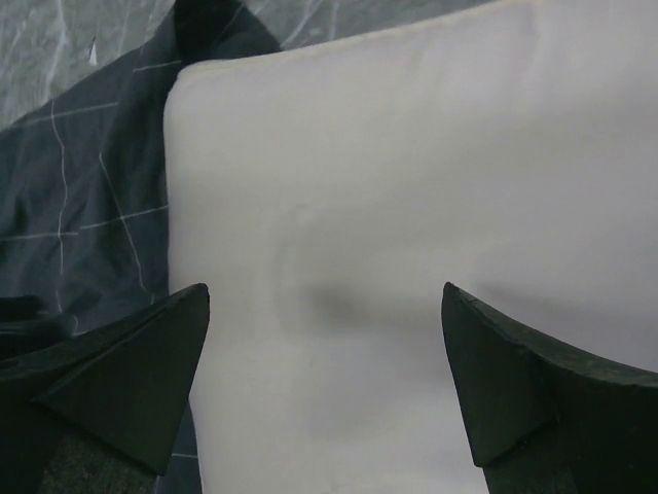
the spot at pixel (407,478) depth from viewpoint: 18 centimetres
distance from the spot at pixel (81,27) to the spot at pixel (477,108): 35 centimetres
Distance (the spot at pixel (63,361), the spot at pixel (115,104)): 29 centimetres
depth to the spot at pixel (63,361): 8 centimetres
